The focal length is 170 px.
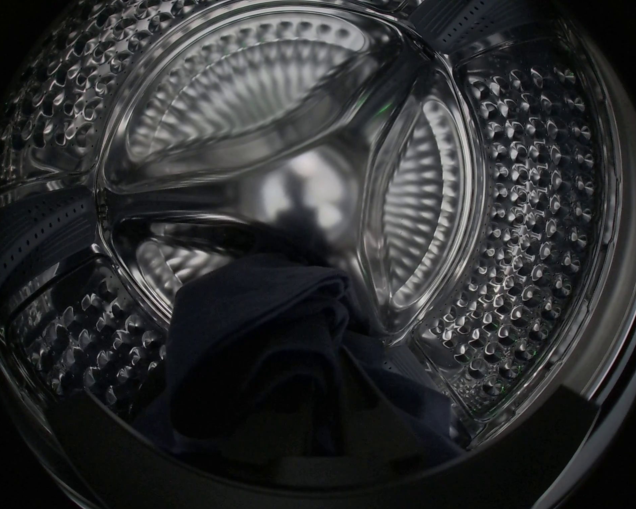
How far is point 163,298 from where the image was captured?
0.166 meters

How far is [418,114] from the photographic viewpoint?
0.459 feet

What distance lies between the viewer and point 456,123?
0.158 metres

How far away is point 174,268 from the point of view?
0.164 metres

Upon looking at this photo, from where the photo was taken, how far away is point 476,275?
0.195m

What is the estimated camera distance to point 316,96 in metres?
0.109

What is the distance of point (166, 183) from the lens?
0.114m
